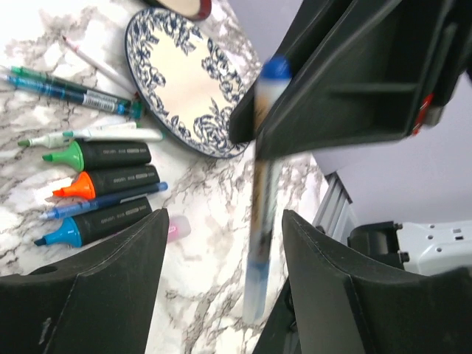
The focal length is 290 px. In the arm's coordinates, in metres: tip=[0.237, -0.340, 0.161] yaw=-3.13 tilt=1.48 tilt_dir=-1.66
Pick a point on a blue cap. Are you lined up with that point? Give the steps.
Blue cap: at (276, 69)
Going straight down, the gripper lands at: (100, 268)
Offset right in the picture ≈ -0.031 m, ignoring height (the point only appears right of the landing spot because of the viewpoint)
Offset up in the picture ≈ 0.034 m
Picture right, in the arm's axes = (cos(yaw), sin(yaw)) = (cos(-3.13), sin(-3.13)) = (-1.000, -0.012)
Picture up, in the arm's axes = (-sin(yaw), cos(yaw)) = (0.012, -1.000)
Move = offset right × picture right + offset up × picture up = -0.031 × (-1.000, -0.012) + 0.034 × (0.012, -1.000) = (0.031, -0.034) m
New position = tip + move = (0.237, -0.340) + (0.031, -0.034) = (0.268, -0.374) m
Distance to move = √(0.031² + (-0.034)²) = 0.046 m
Lined up (within 0.02 m)? 0.046 ≥ 0.02, so no
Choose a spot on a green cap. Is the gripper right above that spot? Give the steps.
Green cap: at (72, 158)
Going straight down, the gripper lands at: (100, 268)
Offset right in the picture ≈ -0.049 m
Offset up in the picture ≈ 0.077 m
Picture right, in the arm's axes = (cos(yaw), sin(yaw)) = (cos(-3.13), sin(-3.13)) = (-1.000, -0.012)
Picture up, in the arm's axes = (-sin(yaw), cos(yaw)) = (0.012, -1.000)
Move = offset right × picture right + offset up × picture up = -0.049 × (-1.000, -0.012) + 0.077 × (0.012, -1.000) = (0.050, -0.076) m
New position = tip + move = (0.237, -0.340) + (0.050, -0.076) = (0.287, -0.416) m
Distance to move = √(0.050² + (-0.076)²) = 0.091 m
Lined up (within 0.02 m)? 0.091 ≥ 0.02, so no
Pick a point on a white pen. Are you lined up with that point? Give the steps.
White pen: at (143, 134)
Going straight down, the gripper lands at: (100, 268)
Offset right in the picture ≈ 0.004 m
Offset up in the picture ≈ 0.134 m
Picture right, in the arm's axes = (cos(yaw), sin(yaw)) = (cos(-3.13), sin(-3.13)) = (-1.000, -0.012)
Picture up, in the arm's axes = (-sin(yaw), cos(yaw)) = (0.012, -1.000)
Move = offset right × picture right + offset up × picture up = 0.004 × (-1.000, -0.012) + 0.134 × (0.012, -1.000) = (-0.002, -0.134) m
New position = tip + move = (0.237, -0.340) + (-0.002, -0.134) = (0.235, -0.474) m
Distance to move = √((-0.002)² + (-0.134)²) = 0.134 m
Lined up (within 0.02 m)? 0.134 ≥ 0.02, so no
